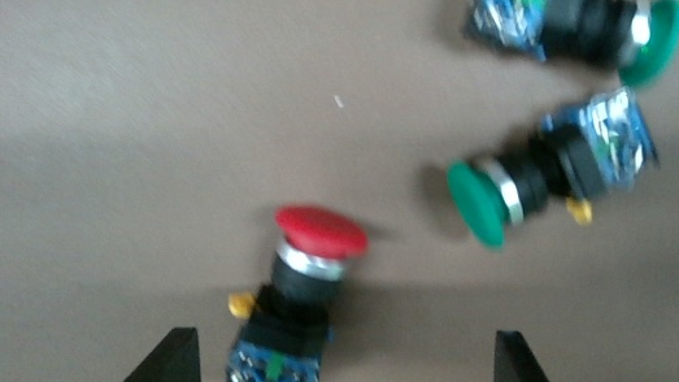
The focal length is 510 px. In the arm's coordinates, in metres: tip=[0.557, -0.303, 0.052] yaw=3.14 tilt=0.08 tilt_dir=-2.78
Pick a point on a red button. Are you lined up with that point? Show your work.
Red button: at (300, 296)
Spot straight below the gripper: (345, 303)
Offset right in the image ≈ -0.018 m
Offset up in the image ≈ 0.013 m
Image right, in the arm's axes = (cos(yaw), sin(yaw)) = (cos(3.14), sin(3.14)) = (-1.000, 0.002)
Image up, in the arm's axes = (-sin(yaw), cos(yaw)) = (-0.002, -1.000)
Move = offset right × image right + offset up × image up = -0.018 × (-1.000, 0.002) + 0.013 × (-0.002, -1.000) = (0.018, -0.013) m
New position = tip + move = (0.557, -0.303) + (0.018, -0.013) = (0.575, -0.316) m
Length of the move = √(0.018² + (-0.013)²) = 0.022 m
Lined up (within 0.02 m)? 0.022 ≥ 0.02, so no
